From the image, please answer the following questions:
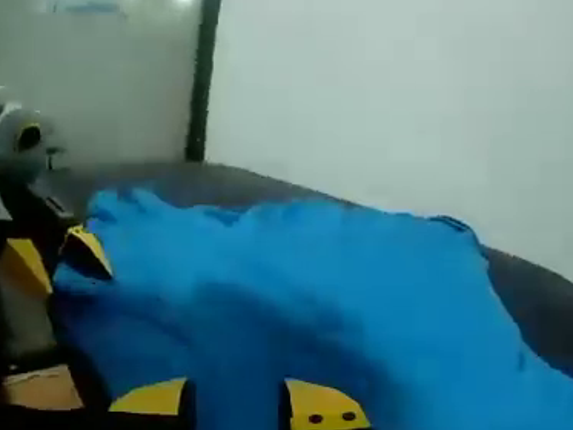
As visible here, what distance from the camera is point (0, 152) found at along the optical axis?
0.602ft

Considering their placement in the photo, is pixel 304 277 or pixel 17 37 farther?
pixel 17 37

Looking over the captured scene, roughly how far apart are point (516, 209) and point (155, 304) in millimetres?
674

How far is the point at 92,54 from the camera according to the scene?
2.673ft

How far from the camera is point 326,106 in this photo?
83.8 cm

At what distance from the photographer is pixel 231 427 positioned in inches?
5.03

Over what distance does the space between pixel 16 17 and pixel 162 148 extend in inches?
28.79

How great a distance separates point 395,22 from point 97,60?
0.89m

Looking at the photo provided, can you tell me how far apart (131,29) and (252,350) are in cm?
110.6

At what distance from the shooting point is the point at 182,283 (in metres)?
0.26

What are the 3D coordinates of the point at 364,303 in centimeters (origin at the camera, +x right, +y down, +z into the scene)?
(6.9, 7.5, 27.0)

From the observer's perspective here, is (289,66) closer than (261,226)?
No

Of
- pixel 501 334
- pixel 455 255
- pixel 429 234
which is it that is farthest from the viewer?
pixel 429 234

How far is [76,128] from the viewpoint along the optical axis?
0.86 metres

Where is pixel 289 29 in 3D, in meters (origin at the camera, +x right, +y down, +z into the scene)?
(0.026, -0.559, 0.871)

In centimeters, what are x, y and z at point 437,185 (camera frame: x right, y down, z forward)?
(34.0, -7.0, 67.5)

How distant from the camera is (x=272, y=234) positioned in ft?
1.32

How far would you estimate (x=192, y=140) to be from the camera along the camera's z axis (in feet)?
3.92

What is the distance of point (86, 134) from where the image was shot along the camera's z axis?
0.90 m

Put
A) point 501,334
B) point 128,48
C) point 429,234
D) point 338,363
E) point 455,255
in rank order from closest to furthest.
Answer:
point 338,363
point 501,334
point 455,255
point 429,234
point 128,48

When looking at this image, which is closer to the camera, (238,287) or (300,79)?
(238,287)

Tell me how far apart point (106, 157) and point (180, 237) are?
0.83m

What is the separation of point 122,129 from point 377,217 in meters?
0.89
